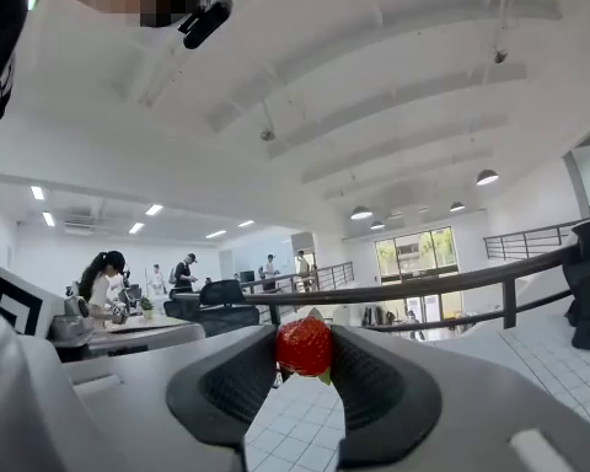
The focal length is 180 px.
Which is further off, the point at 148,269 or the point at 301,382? The point at 148,269.
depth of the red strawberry Approximately 0.09 meters.
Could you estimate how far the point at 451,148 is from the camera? Approximately 3.60 meters.
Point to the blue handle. Not visible.
